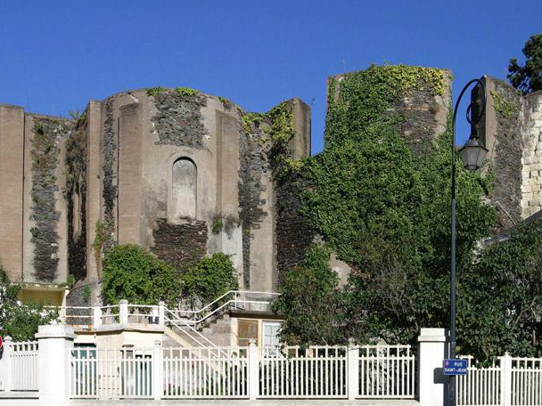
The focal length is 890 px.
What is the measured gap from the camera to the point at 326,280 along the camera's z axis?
20.4 m

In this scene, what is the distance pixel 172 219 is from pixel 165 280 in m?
2.60

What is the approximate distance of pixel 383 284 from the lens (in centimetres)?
1872

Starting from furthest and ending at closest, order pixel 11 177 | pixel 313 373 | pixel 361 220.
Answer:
pixel 11 177
pixel 361 220
pixel 313 373

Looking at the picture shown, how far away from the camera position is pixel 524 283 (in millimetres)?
18303

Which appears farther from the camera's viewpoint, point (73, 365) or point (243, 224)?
point (243, 224)

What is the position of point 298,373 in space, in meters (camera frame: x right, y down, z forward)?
(0.51, 3.23, 16.79)

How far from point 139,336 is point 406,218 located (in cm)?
1002

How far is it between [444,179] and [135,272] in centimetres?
1149

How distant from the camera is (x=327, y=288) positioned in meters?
19.8

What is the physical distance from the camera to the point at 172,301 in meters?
31.6

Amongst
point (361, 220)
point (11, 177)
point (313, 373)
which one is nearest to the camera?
point (313, 373)

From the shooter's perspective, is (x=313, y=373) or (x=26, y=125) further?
(x=26, y=125)

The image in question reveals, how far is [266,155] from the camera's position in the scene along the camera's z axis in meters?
36.7

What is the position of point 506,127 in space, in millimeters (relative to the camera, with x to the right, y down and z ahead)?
(9147, -2922, 34335)

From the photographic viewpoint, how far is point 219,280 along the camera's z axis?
32.3m

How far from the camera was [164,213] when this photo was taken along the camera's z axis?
109 ft

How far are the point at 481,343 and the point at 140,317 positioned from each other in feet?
45.8

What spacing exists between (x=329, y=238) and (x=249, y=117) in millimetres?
7471

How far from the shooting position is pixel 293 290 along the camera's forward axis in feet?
63.8

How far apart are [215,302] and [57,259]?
34.9ft

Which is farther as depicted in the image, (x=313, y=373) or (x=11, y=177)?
(x=11, y=177)

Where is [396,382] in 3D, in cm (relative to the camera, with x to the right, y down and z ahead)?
(237, 340, 1681)
